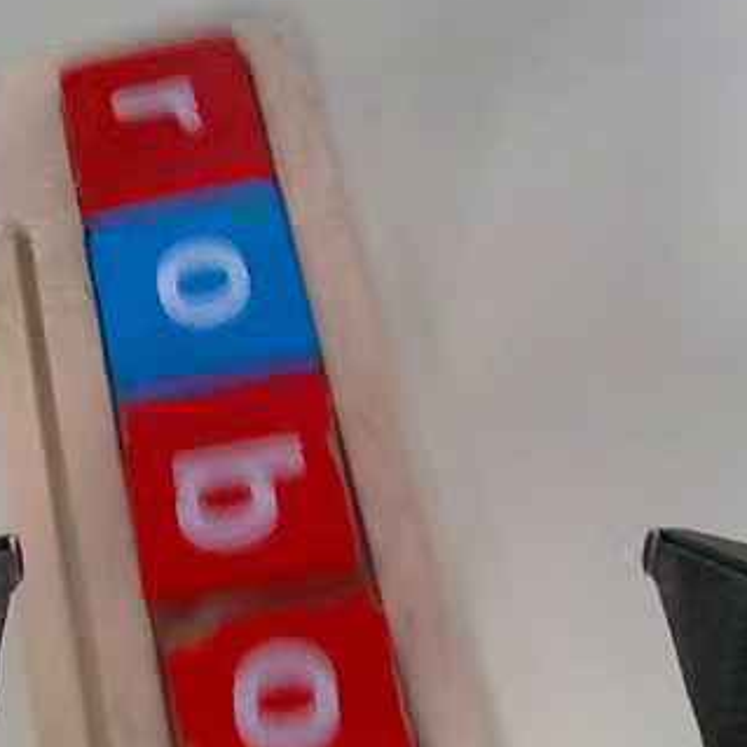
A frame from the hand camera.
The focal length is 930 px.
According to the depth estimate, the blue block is five inches from the camera.
